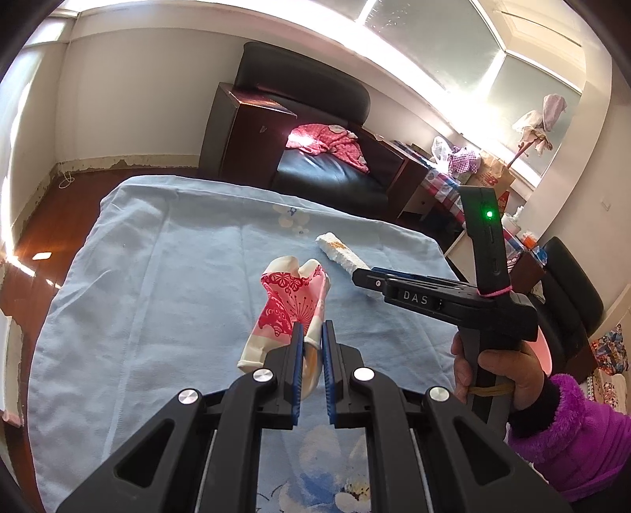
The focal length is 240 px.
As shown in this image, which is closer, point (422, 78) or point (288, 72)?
point (288, 72)

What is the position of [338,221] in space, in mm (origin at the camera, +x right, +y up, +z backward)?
(34, 63, -326)

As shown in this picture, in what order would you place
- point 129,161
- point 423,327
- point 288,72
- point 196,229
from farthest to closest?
1. point 129,161
2. point 288,72
3. point 423,327
4. point 196,229

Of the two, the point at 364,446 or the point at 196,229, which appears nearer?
the point at 364,446

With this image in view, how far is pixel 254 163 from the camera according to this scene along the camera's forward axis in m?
0.680

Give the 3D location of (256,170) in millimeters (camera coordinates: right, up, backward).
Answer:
(-177, 302, -699)

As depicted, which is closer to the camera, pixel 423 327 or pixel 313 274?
pixel 313 274

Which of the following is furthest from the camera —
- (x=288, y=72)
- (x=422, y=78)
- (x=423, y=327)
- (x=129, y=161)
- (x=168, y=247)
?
(x=422, y=78)

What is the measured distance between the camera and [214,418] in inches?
2.42

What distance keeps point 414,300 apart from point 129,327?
20.7 centimetres

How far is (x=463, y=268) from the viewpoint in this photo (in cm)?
144.3

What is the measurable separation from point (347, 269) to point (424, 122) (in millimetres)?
2064

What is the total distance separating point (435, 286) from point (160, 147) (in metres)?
1.464

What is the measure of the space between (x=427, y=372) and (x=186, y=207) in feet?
1.022

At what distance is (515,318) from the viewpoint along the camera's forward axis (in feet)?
0.387

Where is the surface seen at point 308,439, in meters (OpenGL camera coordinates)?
(-0.003, -0.115, -0.134)

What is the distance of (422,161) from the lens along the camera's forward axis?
1.556 metres

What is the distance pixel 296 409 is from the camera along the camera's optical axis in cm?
6.8

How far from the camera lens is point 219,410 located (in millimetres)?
64

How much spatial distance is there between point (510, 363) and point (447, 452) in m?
0.131

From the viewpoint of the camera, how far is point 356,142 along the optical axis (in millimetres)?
1156

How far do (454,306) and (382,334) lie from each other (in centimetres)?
10.3

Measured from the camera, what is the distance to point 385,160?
3.350 ft
